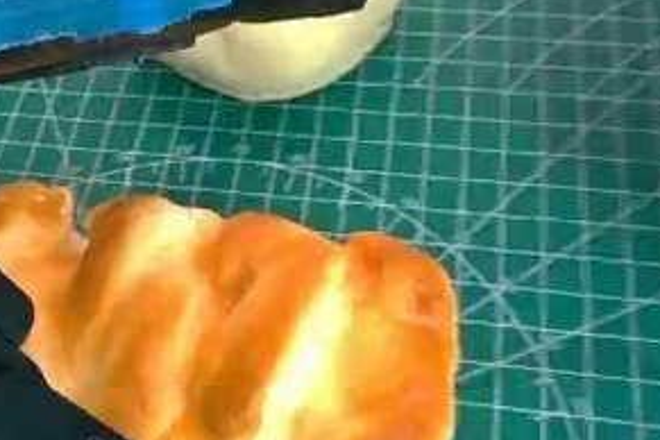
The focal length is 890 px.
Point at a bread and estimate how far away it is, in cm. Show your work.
Location: (252, 62)
Edges: (188, 79), (389, 30)
Apparent span = sqrt((389 - 188)**2 + (79 - 30)**2) = 207 px
True span ~ 5.7 cm
Distance = focal length * true span / apparent span = 890 * 5.7 / 207 = 24.5 cm
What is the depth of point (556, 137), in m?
0.229
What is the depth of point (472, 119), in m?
0.235
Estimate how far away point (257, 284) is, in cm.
16.6
